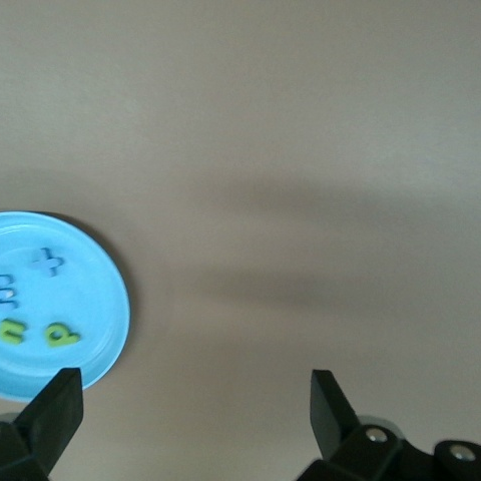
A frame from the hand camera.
Query: Give the along-axis distance from the fingertip plane to the blue plate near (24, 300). Report lengths in centimetres. Digits only.
Result: 23.1
Query: By how much, and which way, is the blue plate off to the side of the gripper? Report lengths in centimetres. Digits only. Positive means right.
Result: -19.1
